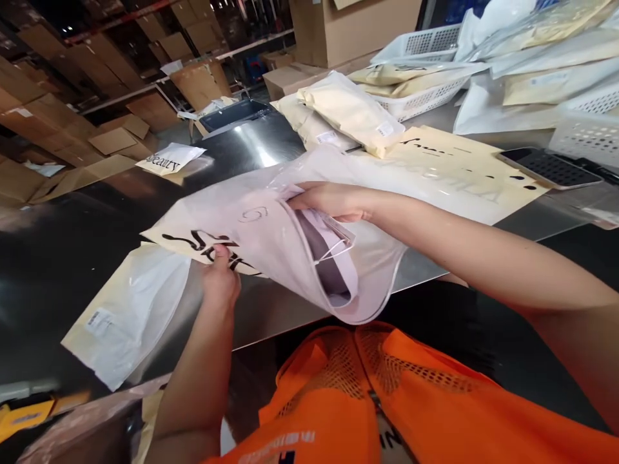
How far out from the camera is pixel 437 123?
764 millimetres

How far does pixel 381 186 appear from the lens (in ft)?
1.593

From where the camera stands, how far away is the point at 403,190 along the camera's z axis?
1.527ft

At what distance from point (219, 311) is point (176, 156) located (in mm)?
912

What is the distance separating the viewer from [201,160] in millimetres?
860

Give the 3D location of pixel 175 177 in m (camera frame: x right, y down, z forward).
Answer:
(-0.607, -0.327, 0.836)

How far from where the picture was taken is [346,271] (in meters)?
0.224

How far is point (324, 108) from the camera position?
523mm

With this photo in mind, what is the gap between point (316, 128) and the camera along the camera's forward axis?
620mm

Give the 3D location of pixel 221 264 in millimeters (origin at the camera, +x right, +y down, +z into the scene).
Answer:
(-123, 61, 272)

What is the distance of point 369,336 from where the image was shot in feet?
1.294

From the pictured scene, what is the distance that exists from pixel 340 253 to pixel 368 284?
0.086 metres

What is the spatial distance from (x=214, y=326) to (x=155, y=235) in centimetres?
18.4

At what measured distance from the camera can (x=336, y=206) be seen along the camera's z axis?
0.216 meters

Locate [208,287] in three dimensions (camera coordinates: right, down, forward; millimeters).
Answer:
(-143, 104, 271)
